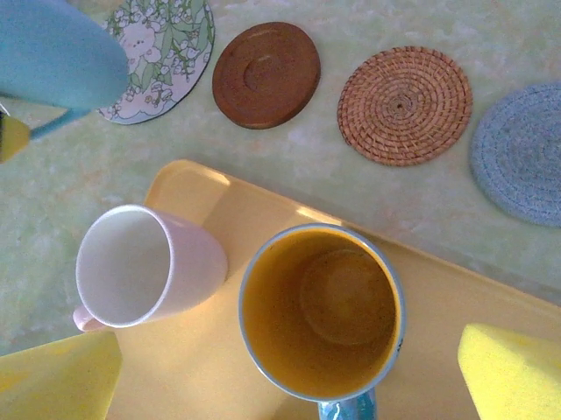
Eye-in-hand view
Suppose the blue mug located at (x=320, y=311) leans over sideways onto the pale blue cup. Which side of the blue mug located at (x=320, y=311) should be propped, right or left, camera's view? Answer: left
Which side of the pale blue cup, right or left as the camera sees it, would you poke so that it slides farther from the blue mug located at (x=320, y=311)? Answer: right
